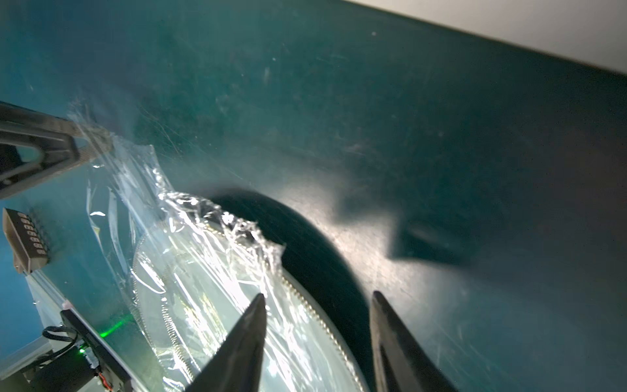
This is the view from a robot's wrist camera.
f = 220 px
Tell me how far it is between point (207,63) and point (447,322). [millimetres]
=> around 178 mm
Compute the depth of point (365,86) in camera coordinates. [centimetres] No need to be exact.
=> around 9 cm
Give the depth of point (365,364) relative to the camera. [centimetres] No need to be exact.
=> around 13 cm
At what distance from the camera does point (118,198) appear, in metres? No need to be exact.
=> around 0.21 m
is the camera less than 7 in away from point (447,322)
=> yep
